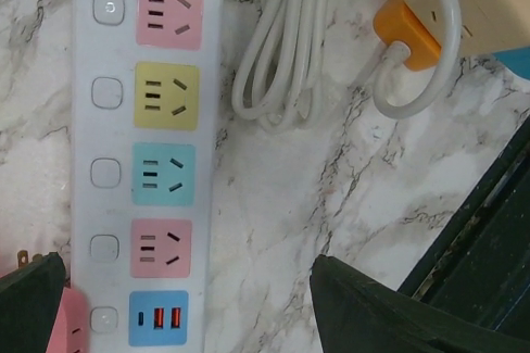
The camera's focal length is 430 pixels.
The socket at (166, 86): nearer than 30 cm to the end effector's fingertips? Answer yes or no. Yes
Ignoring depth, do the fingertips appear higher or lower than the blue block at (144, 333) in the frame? Higher
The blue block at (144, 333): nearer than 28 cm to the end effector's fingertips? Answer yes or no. Yes
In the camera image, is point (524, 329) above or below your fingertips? Below
